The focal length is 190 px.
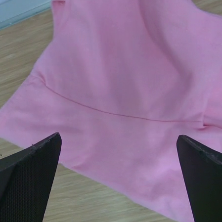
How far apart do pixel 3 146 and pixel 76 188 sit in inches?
4.58

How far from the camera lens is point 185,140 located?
13.0 cm

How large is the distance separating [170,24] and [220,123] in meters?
0.12

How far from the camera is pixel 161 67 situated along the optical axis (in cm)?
21.7

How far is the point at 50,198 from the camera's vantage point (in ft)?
0.87

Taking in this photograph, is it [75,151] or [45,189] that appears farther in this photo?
[75,151]

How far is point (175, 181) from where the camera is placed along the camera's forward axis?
0.732 ft

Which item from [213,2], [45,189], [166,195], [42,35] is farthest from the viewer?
[42,35]

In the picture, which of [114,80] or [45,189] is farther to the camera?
[114,80]

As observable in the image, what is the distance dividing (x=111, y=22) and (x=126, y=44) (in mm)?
31

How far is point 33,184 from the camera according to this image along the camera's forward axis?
0.10 metres

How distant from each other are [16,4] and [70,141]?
19.0 cm

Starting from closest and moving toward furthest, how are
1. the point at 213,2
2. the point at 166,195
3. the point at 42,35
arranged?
the point at 213,2 → the point at 166,195 → the point at 42,35

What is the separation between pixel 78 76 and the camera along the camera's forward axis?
240mm

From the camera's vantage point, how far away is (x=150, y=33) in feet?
0.71

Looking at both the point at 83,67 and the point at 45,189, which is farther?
the point at 83,67

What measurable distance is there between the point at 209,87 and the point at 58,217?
0.25 m

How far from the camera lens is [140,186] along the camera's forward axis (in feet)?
0.77

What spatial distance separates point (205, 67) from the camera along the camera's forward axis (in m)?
0.20

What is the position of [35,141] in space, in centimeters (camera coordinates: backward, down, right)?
(-26.2, 4.1, -9.9)

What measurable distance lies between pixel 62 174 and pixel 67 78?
0.409 feet

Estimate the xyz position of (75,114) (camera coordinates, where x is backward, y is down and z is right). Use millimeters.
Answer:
(-245, 5, -43)

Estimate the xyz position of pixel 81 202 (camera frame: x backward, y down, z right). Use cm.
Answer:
(-25.4, 12.0, -3.8)
